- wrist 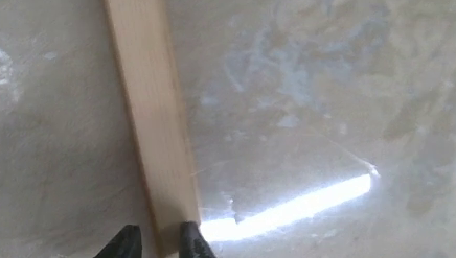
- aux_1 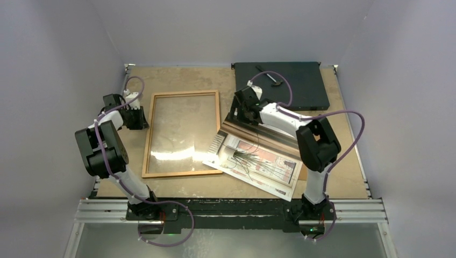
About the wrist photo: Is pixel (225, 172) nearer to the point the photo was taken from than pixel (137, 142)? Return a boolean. false
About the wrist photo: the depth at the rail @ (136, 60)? ~14.5cm
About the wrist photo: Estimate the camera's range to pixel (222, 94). ~16.6cm
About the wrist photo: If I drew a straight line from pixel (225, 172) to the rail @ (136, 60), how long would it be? ~5.5cm
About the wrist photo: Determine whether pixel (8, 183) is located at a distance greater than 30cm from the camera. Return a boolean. false
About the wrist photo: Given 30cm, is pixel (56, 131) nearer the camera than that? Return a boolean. true
